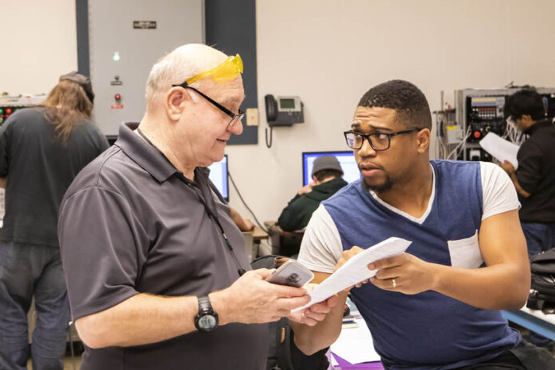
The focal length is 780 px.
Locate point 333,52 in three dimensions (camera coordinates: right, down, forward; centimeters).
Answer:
(47, -111, 653)

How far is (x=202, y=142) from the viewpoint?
1.90 meters

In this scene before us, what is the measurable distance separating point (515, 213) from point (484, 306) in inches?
13.0

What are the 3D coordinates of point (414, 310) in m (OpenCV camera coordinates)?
(0.38, 0.35, 2.18)

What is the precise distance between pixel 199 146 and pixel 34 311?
398 cm

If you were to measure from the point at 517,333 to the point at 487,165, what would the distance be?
511 mm

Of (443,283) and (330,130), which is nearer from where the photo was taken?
(443,283)

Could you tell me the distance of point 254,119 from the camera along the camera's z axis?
252 inches

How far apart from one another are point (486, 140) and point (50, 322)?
341cm

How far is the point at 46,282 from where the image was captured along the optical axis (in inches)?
186

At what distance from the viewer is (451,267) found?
2.10 meters

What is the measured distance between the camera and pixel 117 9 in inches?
237

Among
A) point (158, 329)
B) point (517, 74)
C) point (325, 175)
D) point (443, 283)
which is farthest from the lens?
point (517, 74)

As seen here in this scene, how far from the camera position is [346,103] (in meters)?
6.57

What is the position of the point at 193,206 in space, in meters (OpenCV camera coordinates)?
(-0.20, 0.05, 1.87)

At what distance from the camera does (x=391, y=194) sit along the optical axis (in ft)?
7.56

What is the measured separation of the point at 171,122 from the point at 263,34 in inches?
183

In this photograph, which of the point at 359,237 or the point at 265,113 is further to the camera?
the point at 265,113

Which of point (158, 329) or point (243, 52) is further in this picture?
point (243, 52)

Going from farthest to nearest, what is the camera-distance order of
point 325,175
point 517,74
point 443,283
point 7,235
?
point 517,74
point 325,175
point 7,235
point 443,283

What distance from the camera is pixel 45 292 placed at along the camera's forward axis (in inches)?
186

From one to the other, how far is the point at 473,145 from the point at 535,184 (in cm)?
82

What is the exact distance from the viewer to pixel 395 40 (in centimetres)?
662
